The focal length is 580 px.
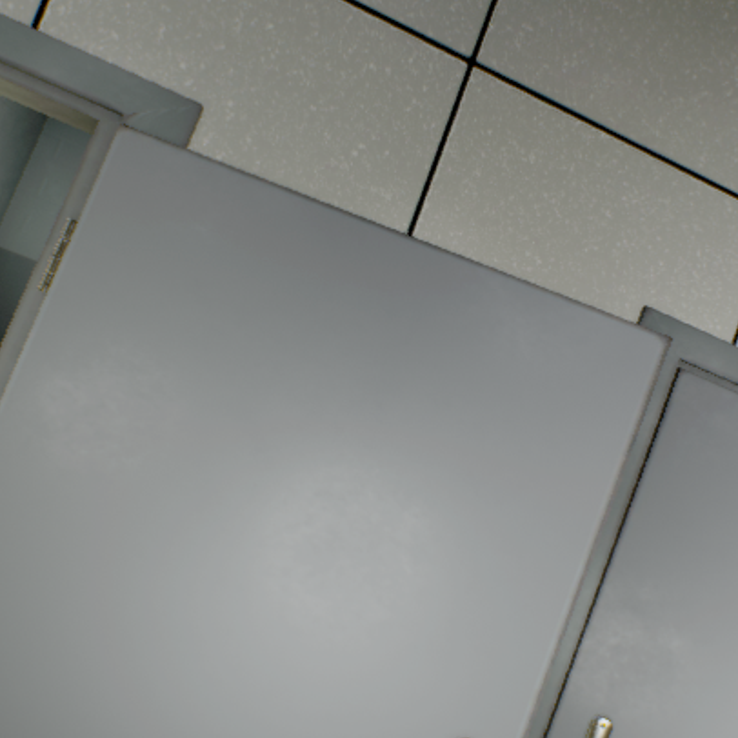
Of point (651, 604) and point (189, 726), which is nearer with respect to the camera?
point (189, 726)

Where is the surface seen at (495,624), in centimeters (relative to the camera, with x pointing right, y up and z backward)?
(28, -55, -124)

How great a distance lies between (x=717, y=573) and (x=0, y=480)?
72.2 inches

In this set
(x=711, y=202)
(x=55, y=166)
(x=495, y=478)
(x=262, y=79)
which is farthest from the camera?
(x=55, y=166)

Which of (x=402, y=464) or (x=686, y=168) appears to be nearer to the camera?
(x=402, y=464)

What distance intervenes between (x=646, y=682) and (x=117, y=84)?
2070 millimetres

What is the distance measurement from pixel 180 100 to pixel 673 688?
2.03 m

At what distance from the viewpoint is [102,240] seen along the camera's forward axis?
135 centimetres

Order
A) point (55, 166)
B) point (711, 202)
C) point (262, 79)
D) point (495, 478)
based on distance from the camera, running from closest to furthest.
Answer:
point (495, 478)
point (262, 79)
point (711, 202)
point (55, 166)

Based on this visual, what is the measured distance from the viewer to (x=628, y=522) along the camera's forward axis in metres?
1.56

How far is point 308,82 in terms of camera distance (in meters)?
1.49

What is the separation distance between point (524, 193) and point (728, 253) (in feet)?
2.09

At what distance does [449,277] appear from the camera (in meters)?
1.28

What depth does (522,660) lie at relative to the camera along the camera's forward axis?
1.23 metres

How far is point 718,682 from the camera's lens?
5.22 ft

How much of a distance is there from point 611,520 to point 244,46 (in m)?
1.56

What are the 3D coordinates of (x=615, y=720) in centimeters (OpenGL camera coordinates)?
(69, -98, -157)

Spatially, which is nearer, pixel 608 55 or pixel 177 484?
pixel 177 484

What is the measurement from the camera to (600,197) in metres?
1.55

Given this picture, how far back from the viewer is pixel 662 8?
1551mm

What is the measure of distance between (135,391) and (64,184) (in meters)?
4.48

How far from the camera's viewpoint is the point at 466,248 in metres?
1.53

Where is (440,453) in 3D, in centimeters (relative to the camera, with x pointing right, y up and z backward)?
(16, -18, -127)
